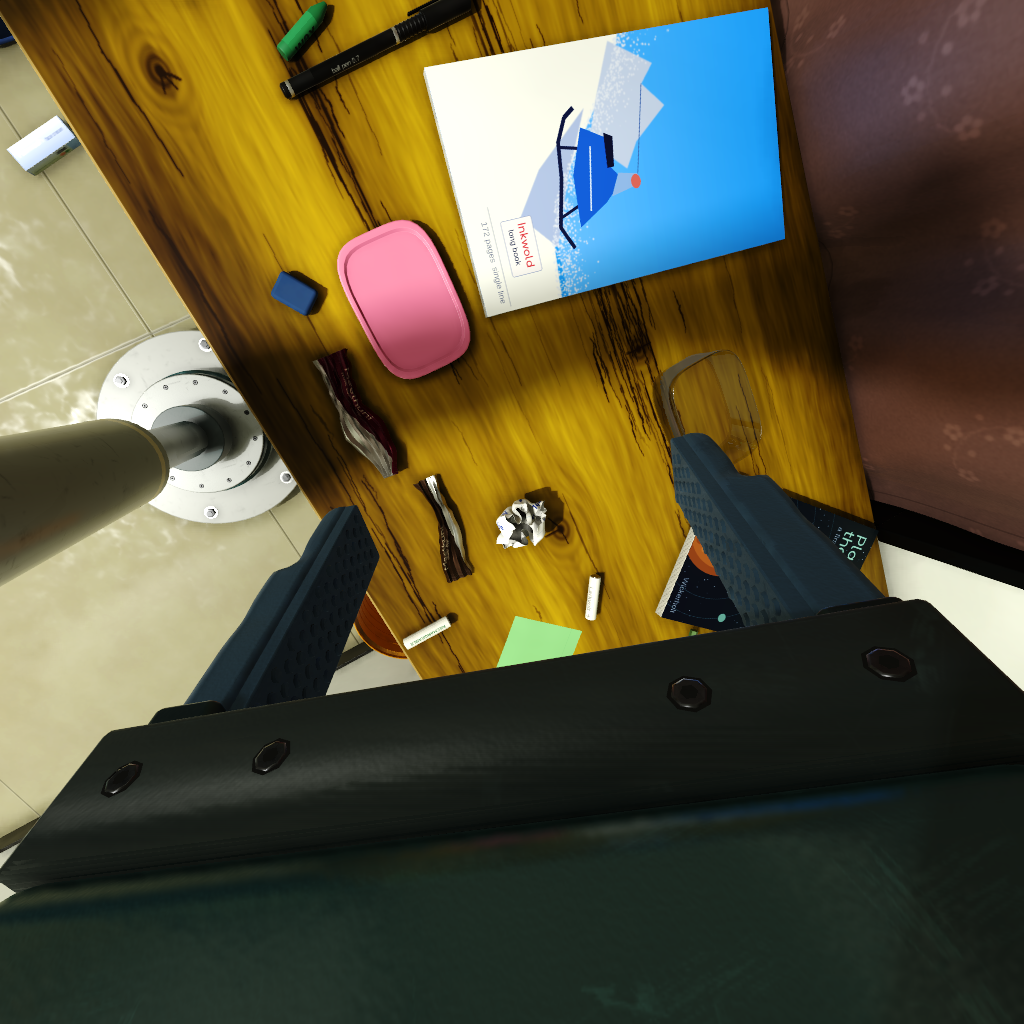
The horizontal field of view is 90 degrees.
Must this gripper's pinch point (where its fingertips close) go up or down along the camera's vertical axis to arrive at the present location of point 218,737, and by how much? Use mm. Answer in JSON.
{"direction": "down", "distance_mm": 33}

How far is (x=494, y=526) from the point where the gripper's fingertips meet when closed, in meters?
0.301

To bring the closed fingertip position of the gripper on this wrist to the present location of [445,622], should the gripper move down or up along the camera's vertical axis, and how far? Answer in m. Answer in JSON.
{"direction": "down", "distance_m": 0.101}

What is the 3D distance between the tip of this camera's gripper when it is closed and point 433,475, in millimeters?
279

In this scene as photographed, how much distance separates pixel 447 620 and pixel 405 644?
0.137 ft

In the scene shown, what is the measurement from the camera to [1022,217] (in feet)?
1.139

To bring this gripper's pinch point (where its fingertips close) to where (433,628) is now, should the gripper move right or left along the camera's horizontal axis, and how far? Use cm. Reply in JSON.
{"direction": "left", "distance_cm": 7.0}

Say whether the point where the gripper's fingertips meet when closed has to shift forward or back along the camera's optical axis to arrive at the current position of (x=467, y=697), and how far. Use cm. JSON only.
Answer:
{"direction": "back", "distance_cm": 8.9}

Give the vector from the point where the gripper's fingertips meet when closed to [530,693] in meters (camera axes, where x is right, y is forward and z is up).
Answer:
(0.001, -0.091, -0.025)

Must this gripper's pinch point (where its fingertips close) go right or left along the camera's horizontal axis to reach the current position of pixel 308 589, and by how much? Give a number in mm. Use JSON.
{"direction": "left", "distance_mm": 48}

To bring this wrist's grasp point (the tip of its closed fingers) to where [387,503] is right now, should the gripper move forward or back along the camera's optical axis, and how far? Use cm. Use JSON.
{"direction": "forward", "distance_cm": 27.1}

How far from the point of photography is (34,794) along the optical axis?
3.791ft

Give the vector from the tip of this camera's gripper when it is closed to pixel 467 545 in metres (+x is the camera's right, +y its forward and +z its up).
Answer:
(-0.040, 0.298, -0.033)

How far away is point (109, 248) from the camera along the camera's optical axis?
939 mm

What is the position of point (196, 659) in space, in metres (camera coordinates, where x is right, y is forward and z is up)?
(-0.719, 1.168, -0.336)

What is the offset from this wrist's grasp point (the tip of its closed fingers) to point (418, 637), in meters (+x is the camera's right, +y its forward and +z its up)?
(-0.083, 0.298, -0.114)

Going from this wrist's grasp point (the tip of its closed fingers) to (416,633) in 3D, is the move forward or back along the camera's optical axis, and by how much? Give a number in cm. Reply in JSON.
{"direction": "forward", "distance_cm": 30.0}

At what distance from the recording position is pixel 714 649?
0.200ft
